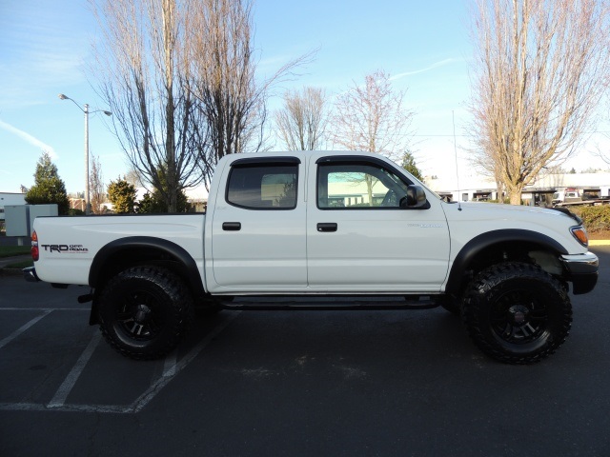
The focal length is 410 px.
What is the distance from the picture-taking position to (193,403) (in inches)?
125

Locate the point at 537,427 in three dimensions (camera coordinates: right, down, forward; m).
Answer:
(1.55, 1.33, 2.74)

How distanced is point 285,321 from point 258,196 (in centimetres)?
203

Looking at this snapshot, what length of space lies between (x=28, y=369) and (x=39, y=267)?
981 mm

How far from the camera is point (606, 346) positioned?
414 centimetres

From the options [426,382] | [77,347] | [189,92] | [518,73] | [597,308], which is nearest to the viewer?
[426,382]

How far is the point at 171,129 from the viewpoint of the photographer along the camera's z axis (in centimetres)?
1062

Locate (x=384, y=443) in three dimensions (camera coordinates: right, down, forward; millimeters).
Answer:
(504, 1361, 2602)

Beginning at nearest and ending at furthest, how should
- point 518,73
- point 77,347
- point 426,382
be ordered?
point 426,382, point 77,347, point 518,73

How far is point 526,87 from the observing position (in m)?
14.2

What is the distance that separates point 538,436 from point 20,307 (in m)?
6.89

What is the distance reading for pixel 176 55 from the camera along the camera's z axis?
1069cm

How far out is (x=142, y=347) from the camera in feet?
13.0

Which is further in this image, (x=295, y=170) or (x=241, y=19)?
(x=241, y=19)

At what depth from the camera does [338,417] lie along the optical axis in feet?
9.57

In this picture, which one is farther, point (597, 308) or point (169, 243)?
point (597, 308)

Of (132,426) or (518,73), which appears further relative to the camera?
(518,73)

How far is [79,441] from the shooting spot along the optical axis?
8.84ft

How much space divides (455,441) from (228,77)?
10.6 m

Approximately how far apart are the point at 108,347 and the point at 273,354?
6.11ft

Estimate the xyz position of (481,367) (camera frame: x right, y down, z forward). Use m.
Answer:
(1.60, 1.26, 3.73)

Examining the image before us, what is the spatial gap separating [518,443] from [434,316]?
2.84 meters

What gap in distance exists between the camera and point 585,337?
14.5ft
